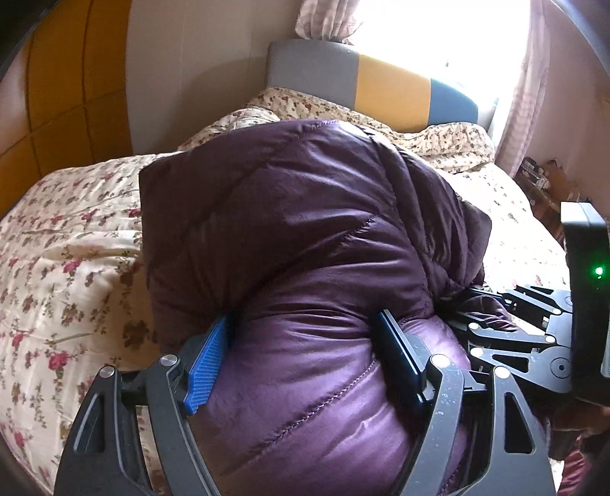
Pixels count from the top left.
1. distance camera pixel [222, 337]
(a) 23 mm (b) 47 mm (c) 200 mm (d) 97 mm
d
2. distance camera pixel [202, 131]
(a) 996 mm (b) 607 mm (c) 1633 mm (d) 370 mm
b
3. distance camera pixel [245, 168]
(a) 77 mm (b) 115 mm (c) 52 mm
b
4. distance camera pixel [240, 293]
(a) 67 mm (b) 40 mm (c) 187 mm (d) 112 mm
d
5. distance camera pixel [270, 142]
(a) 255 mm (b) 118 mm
b
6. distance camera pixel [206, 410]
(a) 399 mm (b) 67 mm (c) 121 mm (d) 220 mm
b
